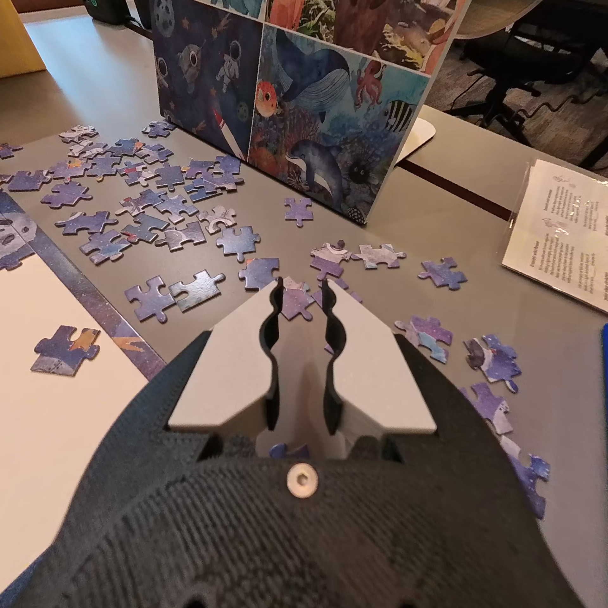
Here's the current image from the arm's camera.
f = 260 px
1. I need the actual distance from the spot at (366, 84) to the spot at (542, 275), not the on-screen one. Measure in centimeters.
21.6 centimeters
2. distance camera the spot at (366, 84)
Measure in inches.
7.6 inches
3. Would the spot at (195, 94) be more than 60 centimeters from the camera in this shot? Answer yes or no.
No
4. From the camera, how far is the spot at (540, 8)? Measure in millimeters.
1033 millimeters
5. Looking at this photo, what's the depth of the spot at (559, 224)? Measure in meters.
0.262 meters
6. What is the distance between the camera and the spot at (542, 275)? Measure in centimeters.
22.3 centimeters
